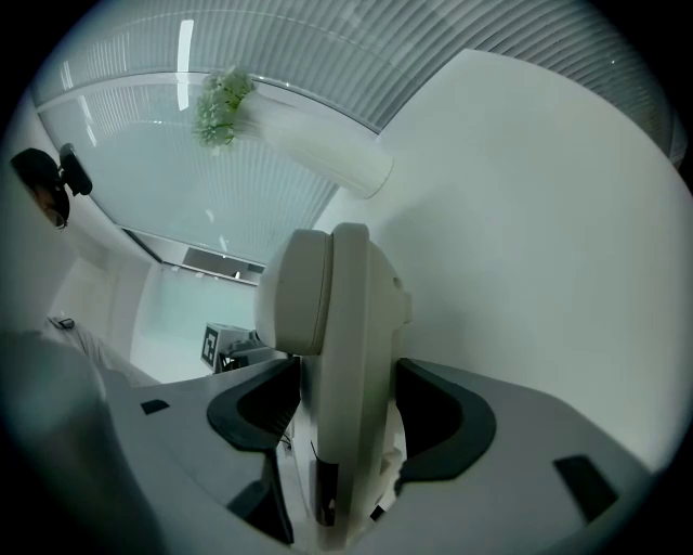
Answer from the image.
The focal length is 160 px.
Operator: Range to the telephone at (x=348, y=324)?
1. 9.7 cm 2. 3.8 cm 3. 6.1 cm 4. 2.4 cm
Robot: 3. 6.1 cm
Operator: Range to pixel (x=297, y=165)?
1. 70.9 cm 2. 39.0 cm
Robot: 2. 39.0 cm
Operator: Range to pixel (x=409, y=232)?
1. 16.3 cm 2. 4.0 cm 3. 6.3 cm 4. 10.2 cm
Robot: 1. 16.3 cm
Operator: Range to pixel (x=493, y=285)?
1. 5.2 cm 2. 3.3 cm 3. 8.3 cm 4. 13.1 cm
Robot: 3. 8.3 cm
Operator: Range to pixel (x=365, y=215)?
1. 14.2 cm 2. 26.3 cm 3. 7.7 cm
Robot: 2. 26.3 cm
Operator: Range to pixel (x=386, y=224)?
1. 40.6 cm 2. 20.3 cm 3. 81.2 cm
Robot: 2. 20.3 cm
